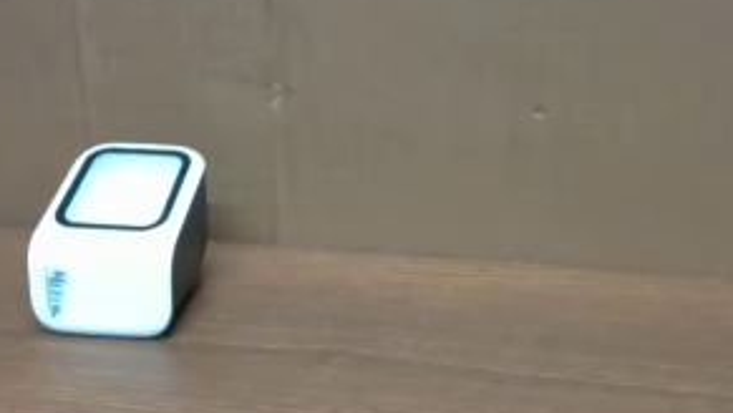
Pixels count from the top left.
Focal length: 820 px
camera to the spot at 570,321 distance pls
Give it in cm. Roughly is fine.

The camera is 54 cm from the spot at 570,321.

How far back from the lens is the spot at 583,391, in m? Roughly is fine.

Estimated at 0.46 m.

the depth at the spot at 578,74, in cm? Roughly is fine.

I'd say 58 cm.

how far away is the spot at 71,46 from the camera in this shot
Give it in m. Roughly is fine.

It's roughly 0.63 m from the lens.

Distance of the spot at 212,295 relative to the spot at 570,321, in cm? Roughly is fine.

I get 24 cm.

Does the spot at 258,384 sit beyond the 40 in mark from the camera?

No.

